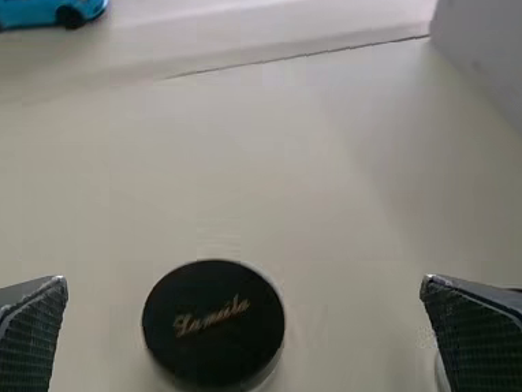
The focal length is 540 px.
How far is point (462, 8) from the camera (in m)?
0.293
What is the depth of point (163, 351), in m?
0.185
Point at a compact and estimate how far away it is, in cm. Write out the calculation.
Pixel: (213, 317)
Edge pixels: (144, 329), (283, 329)
Span in the image = 283 − 144 = 139 px
Actual span ≈ 4.9 cm
Distance = focal length × actual span / span in the image = 540 × 4.9 / 139 = 19.0 cm
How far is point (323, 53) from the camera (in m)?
0.333
